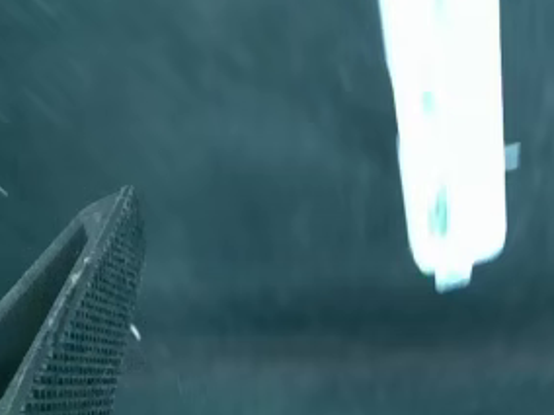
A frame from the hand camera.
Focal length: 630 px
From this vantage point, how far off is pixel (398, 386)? 27.9 centimetres
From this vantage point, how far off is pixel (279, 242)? 23.3 centimetres
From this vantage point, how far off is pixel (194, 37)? 19.5 centimetres
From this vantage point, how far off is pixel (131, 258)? 11.9 centimetres
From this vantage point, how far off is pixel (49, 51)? 19.1 centimetres
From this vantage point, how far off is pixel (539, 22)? 20.8 centimetres
